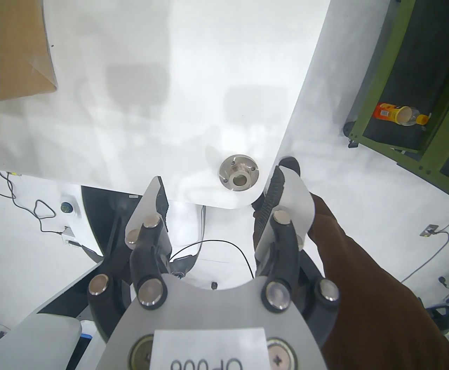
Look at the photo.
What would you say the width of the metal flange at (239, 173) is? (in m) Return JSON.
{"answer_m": 0.057}
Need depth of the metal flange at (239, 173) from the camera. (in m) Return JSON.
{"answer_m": 0.223}
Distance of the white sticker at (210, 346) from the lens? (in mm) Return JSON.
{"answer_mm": 43}
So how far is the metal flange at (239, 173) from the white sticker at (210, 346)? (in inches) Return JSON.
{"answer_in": 7.5}
